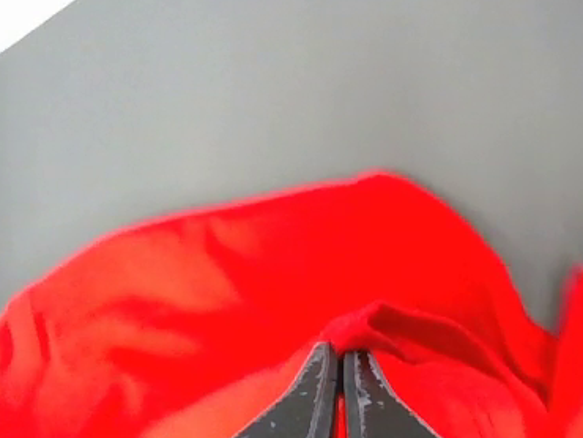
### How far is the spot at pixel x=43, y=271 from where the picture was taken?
The distance between the lens and the spot at pixel x=43, y=271 is 55.6cm.

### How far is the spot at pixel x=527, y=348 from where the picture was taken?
The distance between the lens and the spot at pixel x=527, y=348 is 33.0cm.

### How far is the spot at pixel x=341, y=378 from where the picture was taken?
The distance between the lens and the spot at pixel x=341, y=378 is 12.1cm.

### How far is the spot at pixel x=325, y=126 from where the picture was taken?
The distance between the lens and the spot at pixel x=325, y=126 is 42.8cm.

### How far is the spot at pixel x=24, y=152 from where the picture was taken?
The distance between the lens and the spot at pixel x=24, y=152 is 59.1cm.

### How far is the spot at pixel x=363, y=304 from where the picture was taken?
The distance between the lens and the spot at pixel x=363, y=304 is 37.6cm.

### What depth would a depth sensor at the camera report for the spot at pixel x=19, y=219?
Looking through the camera, the spot at pixel x=19, y=219 is about 58.1cm away.

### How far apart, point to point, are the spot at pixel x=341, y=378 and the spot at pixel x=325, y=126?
Measured in 3D, the distance from the spot at pixel x=341, y=378 to the spot at pixel x=325, y=126 is 32.1cm.

